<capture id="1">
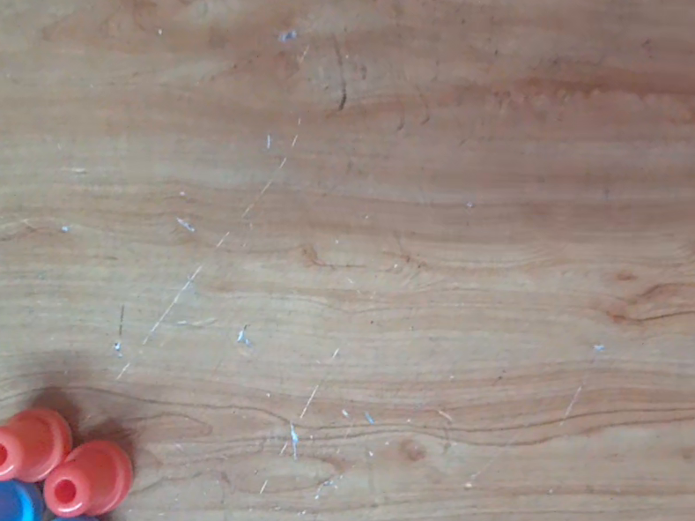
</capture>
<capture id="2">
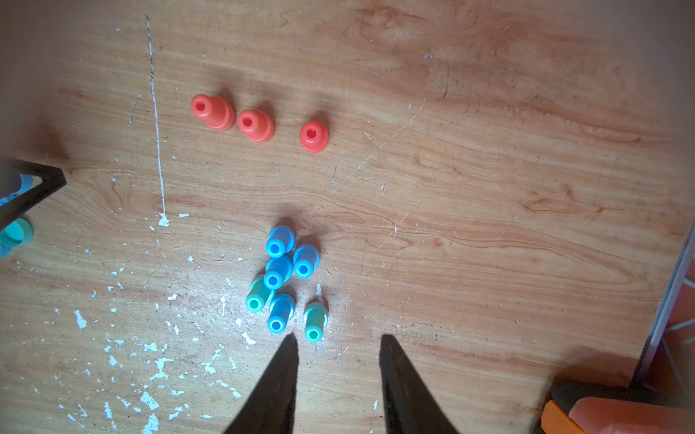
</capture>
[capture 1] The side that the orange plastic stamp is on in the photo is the left.
